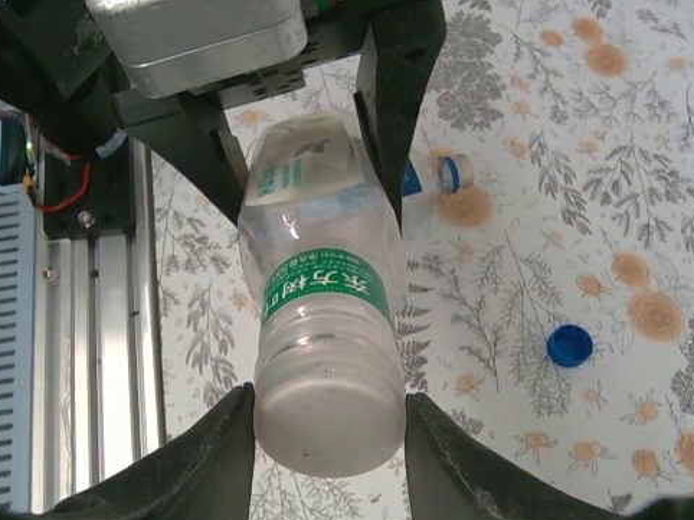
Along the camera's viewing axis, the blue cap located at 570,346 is 16.6 inches out.
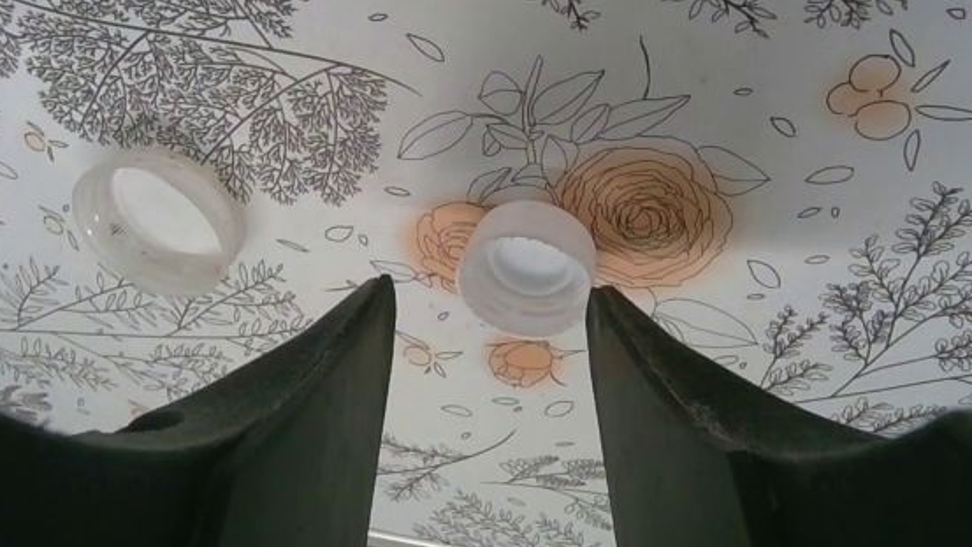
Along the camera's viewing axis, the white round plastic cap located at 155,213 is 6.9 inches out.
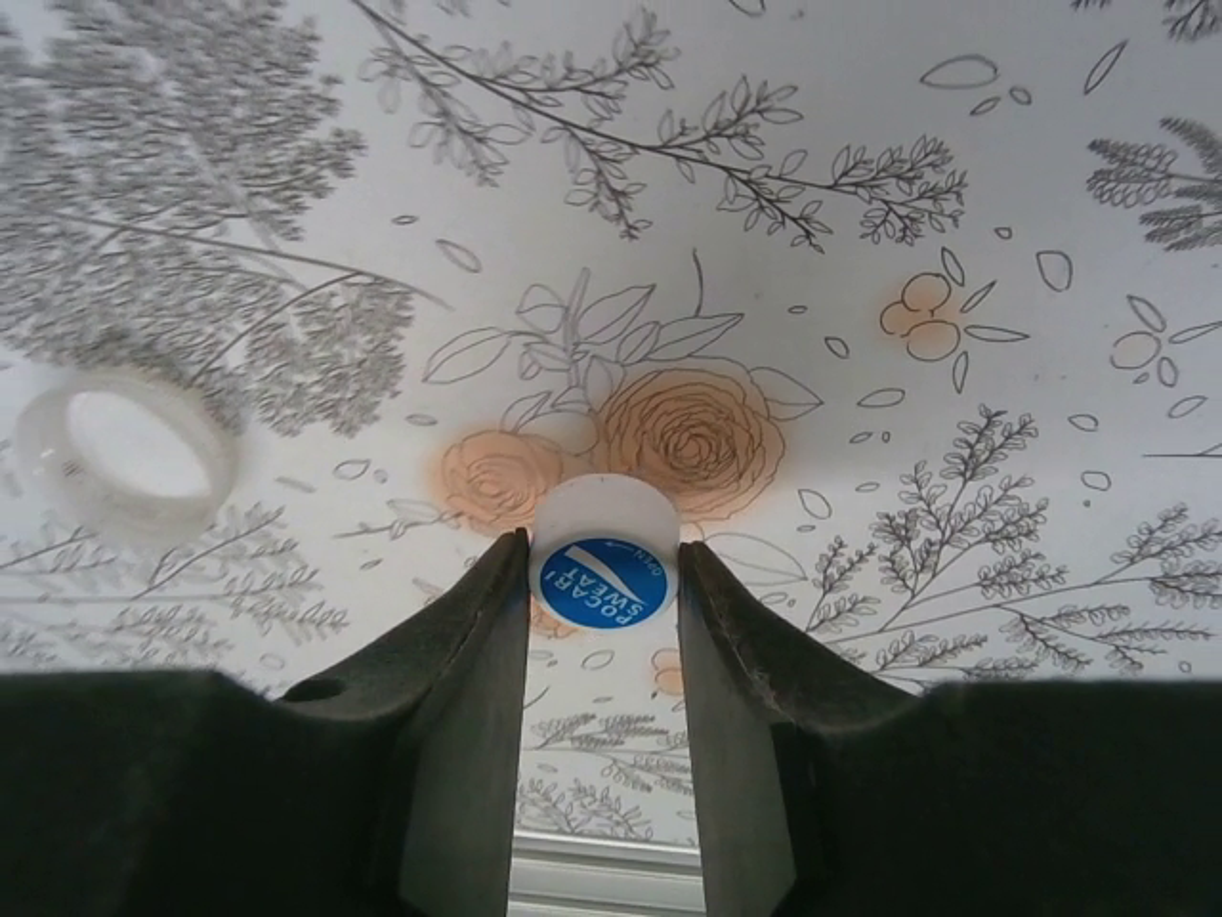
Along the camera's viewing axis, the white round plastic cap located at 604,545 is 5.2 inches out.
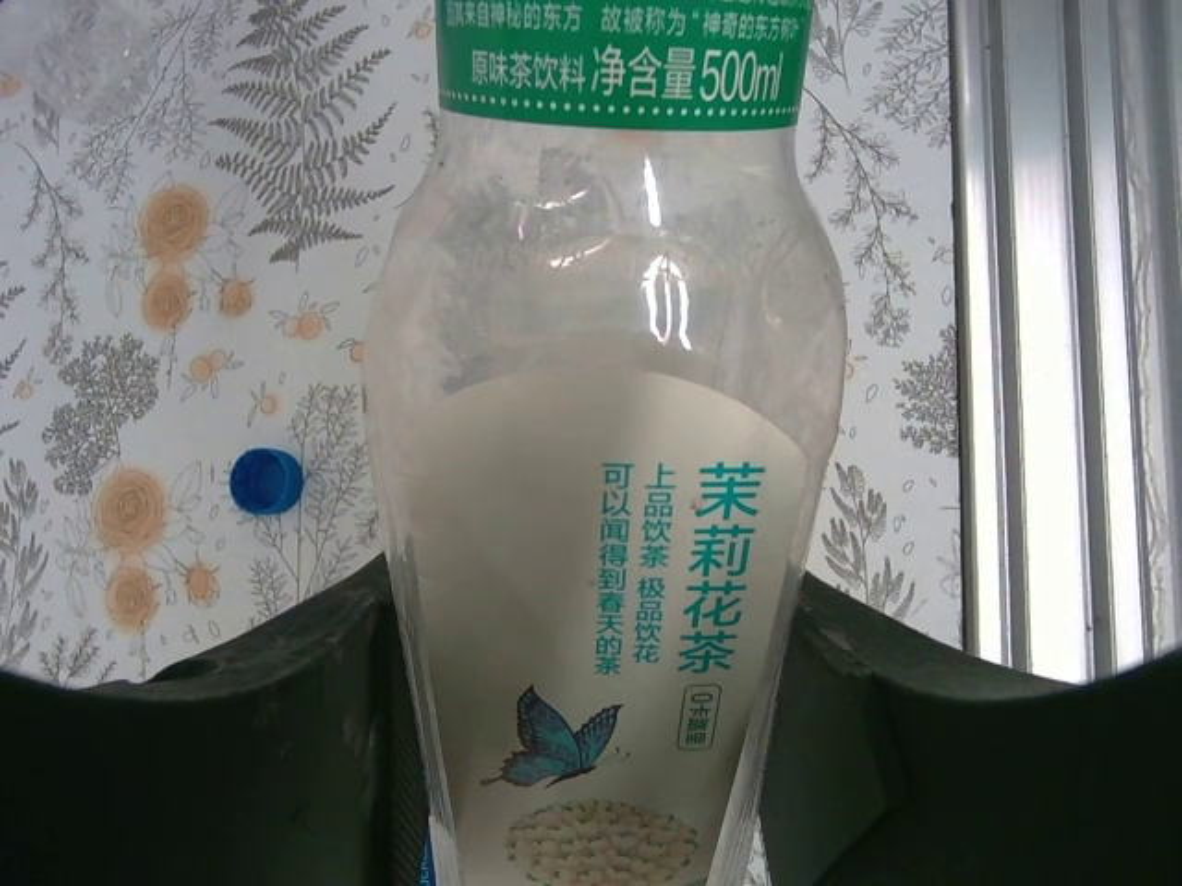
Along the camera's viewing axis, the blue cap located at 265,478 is 13.2 inches out.
